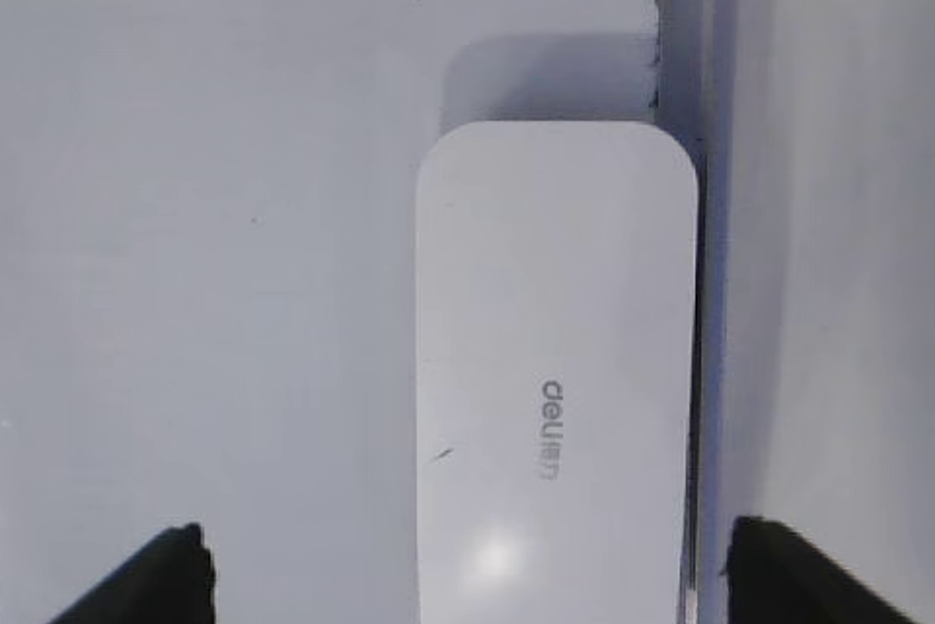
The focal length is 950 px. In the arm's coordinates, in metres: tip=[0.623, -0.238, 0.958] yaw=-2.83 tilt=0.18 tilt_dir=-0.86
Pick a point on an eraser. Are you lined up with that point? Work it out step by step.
Eraser: pixel (558, 396)
Where the gripper would land: (486, 392)
Error right in the picture ≈ 0.016 m
Error up in the picture ≈ -0.001 m
Picture right, in the arm's axes = (cos(yaw), sin(yaw)) = (cos(-2.83), sin(-2.83)) = (-0.952, -0.307)
Picture up, in the arm's axes = (-sin(yaw), cos(yaw)) = (0.307, -0.952)
Move = error right × picture right + error up × picture up = 0.016 × (-0.952, -0.307) + (-0.001) × (0.307, -0.952) = (-0.016, -0.004) m
Goal = tip + move = (0.623, -0.238) + (-0.016, -0.004) = (0.607, -0.242) m
Distance to move = √((-0.016)² + (-0.004)²) = 0.016 m
Lined up (within 0.02 m)? 0.016 < 0.02, so yes
